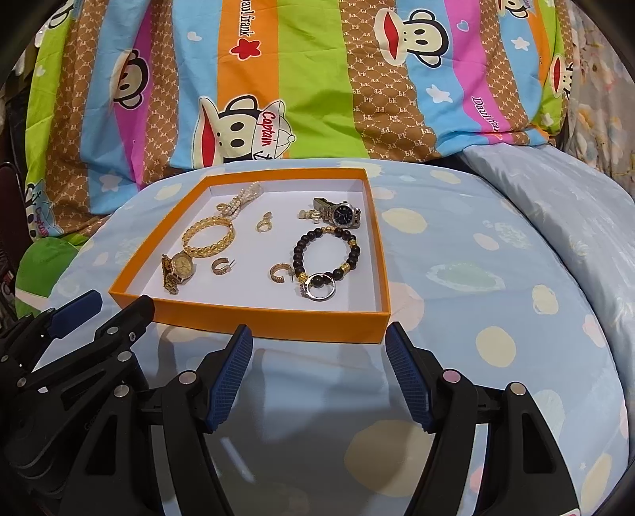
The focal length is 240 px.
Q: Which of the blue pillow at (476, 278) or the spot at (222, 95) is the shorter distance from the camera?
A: The blue pillow at (476, 278) sits closer.
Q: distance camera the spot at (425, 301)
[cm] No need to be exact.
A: 17 cm from the camera.
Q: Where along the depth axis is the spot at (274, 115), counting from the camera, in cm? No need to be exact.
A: Maybe 42 cm.
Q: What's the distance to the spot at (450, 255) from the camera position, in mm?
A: Somewhere near 200 mm.
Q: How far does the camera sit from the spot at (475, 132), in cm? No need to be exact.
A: Approximately 38 cm.
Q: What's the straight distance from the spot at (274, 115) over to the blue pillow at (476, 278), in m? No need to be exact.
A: About 0.45 m.
